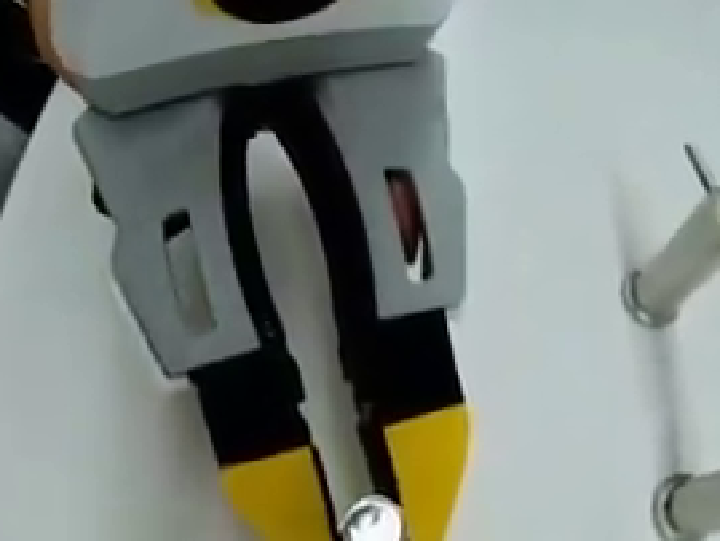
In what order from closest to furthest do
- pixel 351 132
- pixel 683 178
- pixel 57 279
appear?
pixel 351 132
pixel 57 279
pixel 683 178

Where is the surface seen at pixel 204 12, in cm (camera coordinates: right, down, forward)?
(-2.3, -4.1, 7.9)

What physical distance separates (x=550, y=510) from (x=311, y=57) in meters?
0.149

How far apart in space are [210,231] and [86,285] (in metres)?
0.117

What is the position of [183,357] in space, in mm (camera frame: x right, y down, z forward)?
(-37, 17, 113)

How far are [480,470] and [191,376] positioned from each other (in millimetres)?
102

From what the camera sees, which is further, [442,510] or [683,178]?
[683,178]

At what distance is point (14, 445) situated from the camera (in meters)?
0.170

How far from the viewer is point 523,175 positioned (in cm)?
23.6

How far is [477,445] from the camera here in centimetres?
17.5

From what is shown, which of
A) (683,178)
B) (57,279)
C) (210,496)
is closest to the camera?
(210,496)

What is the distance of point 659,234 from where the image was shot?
0.225 m

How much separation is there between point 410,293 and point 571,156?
0.159 meters

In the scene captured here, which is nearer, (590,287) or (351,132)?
(351,132)

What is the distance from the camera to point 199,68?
0.093 meters

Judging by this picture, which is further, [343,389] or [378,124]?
[343,389]

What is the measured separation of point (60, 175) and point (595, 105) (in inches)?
10.16

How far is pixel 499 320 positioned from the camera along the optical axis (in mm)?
199

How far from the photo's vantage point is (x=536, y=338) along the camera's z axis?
7.70 inches

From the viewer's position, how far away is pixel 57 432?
0.173 metres

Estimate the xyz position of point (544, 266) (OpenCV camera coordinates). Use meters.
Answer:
(0.071, -0.004, 0.212)

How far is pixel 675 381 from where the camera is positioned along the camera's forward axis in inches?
7.44
